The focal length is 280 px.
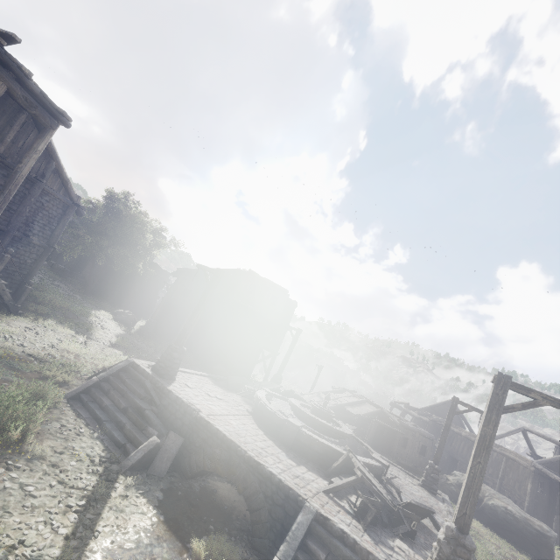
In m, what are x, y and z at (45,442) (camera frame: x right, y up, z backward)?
(-5.70, -3.96, -6.82)

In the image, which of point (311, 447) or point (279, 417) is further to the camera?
point (279, 417)

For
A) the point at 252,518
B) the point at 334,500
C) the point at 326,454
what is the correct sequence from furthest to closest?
the point at 326,454 > the point at 334,500 > the point at 252,518

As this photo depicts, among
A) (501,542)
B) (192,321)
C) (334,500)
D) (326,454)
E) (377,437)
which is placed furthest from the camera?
(377,437)

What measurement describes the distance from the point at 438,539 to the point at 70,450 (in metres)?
8.80

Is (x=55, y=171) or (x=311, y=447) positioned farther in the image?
(x=55, y=171)

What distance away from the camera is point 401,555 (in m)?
6.54

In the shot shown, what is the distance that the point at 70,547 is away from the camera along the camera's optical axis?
4684mm

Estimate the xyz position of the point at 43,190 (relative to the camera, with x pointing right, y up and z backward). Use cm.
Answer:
(-1292, 489, -1528)

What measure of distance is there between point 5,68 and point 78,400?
12259 mm

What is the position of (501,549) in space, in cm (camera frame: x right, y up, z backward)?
(1220, -1485, -1541)

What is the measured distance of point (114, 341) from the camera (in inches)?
731

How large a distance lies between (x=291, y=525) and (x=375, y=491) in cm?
283

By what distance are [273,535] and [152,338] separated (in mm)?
22283

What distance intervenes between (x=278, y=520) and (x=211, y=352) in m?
20.5

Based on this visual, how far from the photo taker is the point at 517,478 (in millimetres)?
25594

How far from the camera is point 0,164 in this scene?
13.0 m

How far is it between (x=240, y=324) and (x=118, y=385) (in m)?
17.9

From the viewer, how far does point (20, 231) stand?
49.1ft

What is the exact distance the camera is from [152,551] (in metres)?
5.40

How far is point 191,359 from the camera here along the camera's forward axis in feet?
77.2

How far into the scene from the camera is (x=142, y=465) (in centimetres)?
755
